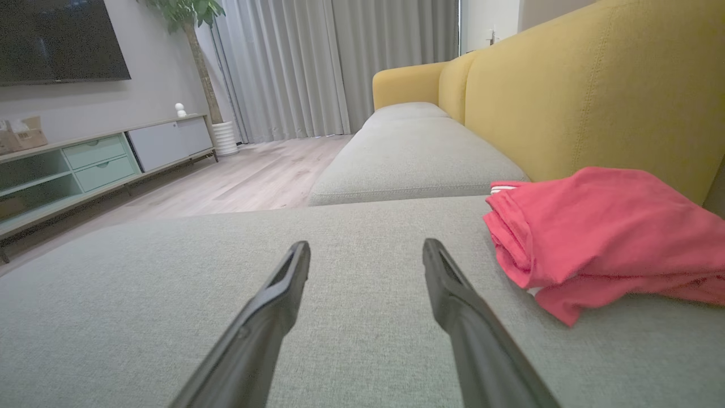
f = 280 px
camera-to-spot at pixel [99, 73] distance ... 2.0 m.
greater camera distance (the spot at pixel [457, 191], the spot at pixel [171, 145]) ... The spot at pixel [171, 145].
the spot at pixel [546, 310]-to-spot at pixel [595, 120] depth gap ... 0.3 m.
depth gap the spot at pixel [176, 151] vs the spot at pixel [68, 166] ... 0.8 m.
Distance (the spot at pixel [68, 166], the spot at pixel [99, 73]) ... 0.9 m.
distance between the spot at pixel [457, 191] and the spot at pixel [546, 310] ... 0.4 m.
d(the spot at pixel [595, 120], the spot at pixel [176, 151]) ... 2.9 m.
